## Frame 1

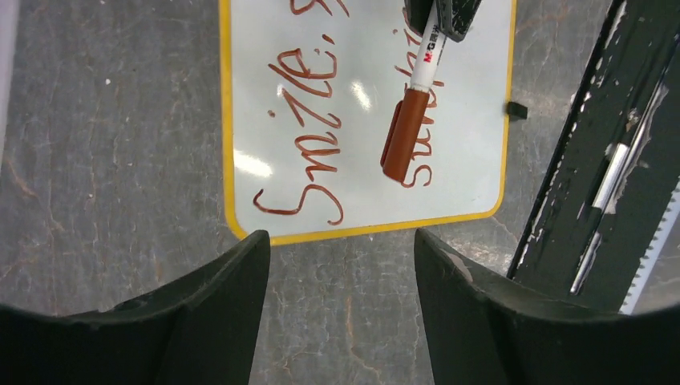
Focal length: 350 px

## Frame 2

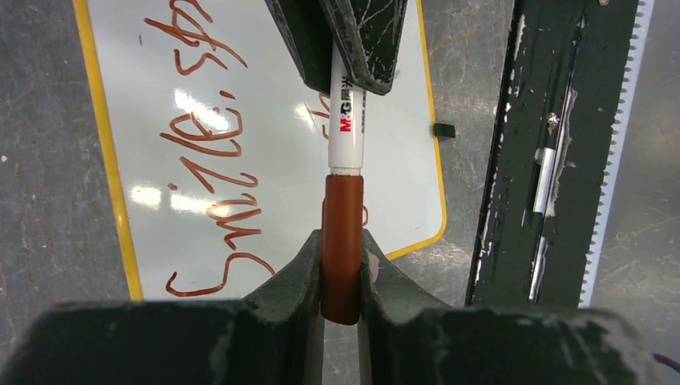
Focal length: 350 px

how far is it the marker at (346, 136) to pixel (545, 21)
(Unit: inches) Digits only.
14.7

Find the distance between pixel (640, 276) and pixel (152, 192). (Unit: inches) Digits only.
18.7

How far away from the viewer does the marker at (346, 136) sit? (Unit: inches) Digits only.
3.7

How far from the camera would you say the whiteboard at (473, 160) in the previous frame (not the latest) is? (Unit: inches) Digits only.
13.1

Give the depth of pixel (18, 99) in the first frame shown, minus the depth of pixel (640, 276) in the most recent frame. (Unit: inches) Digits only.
4.1

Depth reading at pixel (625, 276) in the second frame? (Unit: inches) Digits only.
14.7

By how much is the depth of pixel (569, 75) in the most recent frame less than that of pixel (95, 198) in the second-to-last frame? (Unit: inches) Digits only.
4.5

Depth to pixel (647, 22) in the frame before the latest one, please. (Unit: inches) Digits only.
13.5

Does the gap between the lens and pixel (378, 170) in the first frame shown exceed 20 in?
no

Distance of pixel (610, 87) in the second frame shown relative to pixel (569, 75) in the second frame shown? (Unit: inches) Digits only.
1.7

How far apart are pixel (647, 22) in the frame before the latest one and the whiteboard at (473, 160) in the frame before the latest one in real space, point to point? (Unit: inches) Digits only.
8.9

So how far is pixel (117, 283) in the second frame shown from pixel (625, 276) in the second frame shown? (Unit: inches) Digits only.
22.7

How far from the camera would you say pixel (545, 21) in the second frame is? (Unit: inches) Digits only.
14.1

